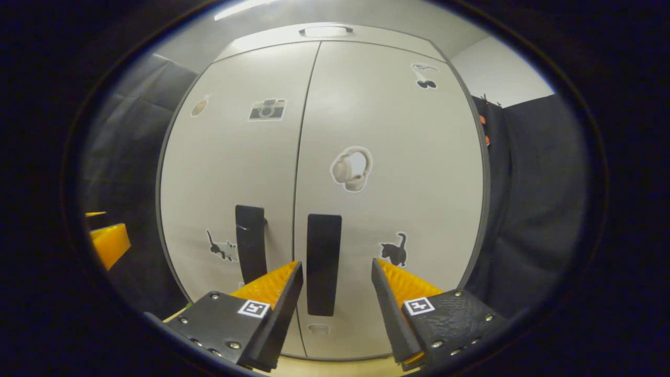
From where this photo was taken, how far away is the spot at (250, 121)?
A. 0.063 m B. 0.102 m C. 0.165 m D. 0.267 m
C
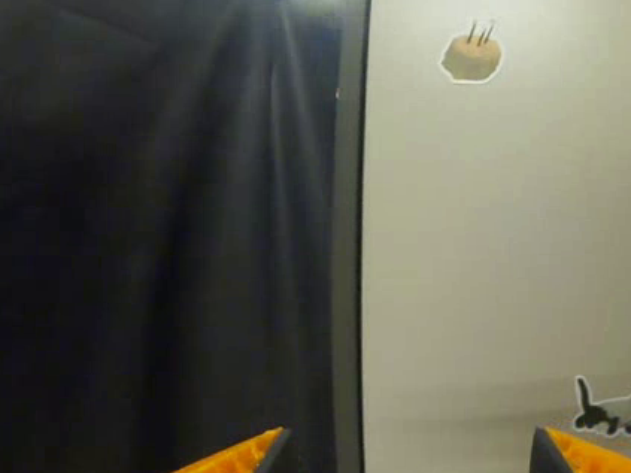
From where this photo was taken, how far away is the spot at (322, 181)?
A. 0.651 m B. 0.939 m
B
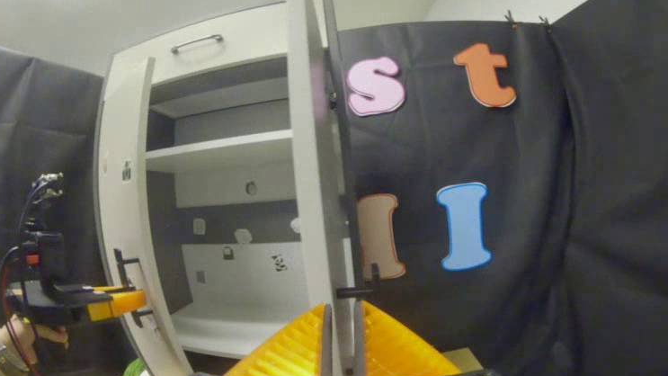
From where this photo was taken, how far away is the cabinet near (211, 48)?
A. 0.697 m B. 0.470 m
B
